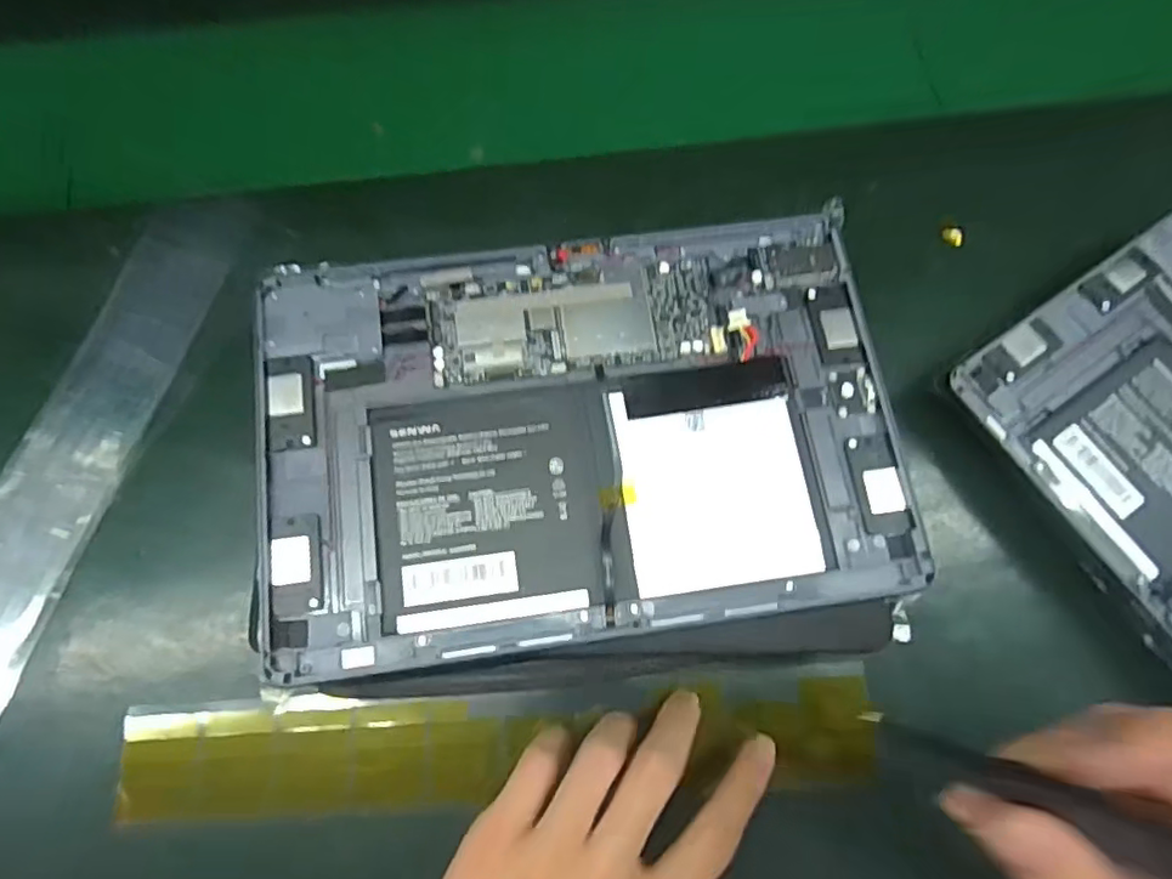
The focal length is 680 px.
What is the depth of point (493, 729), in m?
0.289
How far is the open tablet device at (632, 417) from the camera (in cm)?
27.7
